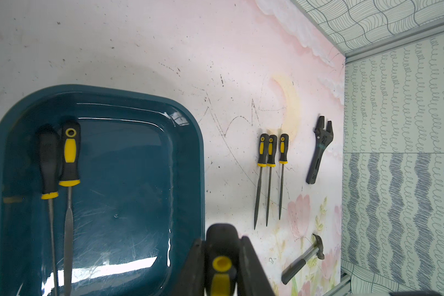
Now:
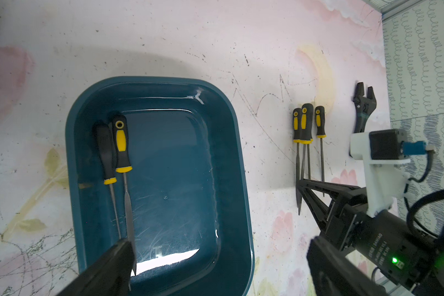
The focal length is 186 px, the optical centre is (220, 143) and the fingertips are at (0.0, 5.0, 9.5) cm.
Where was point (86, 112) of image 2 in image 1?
[30, 114]
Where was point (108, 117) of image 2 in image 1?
[59, 122]
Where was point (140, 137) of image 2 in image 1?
[95, 147]
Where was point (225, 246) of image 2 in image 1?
[176, 269]
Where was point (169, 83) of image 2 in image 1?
[136, 97]
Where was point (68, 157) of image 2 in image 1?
out of view
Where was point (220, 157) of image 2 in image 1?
[182, 177]
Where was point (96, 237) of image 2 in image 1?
[22, 262]
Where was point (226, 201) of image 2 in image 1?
[182, 222]
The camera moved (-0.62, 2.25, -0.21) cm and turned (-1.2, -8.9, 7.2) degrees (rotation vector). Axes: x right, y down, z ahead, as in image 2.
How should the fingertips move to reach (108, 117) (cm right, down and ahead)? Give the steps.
In image 1: (59, 122)
Lens distortion: small
Corrected for the turn = (59, 122) rotated by (1.2, 8.9, -7.2) degrees = (102, 137)
Parallax in y = 137 - 117 = 20 px
Pixels from centre = 137 - 143 = -6 px
Depth = (focal length × move down - pixels from centre × move ahead) / parallax = (186 × 2.25 - (-6) × (-0.21)) / 20 = (418.5 - 1.26) / 20 = 417.24 / 20 = 20.9 cm
Right of the camera ≈ -12.6 cm
Down from the camera ≈ -2.7 cm
From the fingertips = (right, down, depth) - fingertips = (-12.6, -2.7, 20.9) - (0.0, 5.0, 9.5) = (-12.6, -7.7, 11.4) cm
If I closed now, would that point be between the fingertips? no
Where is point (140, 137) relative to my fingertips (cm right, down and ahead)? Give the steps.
In image 1: (95, 147)
Lens distortion: small
Corrected for the turn = (95, 147) rotated by (1.2, 8.9, -7.2) degrees = (134, 156)
Parallax in y = 156 - 137 = 19 px
Pixels from centre = 156 - 143 = 13 px
Depth = (focal length × move down - pixels from centre × move ahead) / parallax = (186 × 2.25 - 13 × (-0.21)) / 19 = (418.5 - (-2.73)) / 19 = 421.23 / 19 = 22.2 cm
Right of the camera = (x - centre x) × depth / focal length = (140 - 220) × 22.2 / 186 = -9.5 cm
Down from the camera = (y - centre y) × depth / focal length = (137 - 143) × 22.2 / 186 = -0.7 cm
From the fingertips = (right, down, depth) - fingertips = (-9.5, -0.7, 22.2) - (0.0, 5.0, 9.5) = (-9.5, -5.7, 12.7) cm
If I closed now, would that point be between the fingertips? no
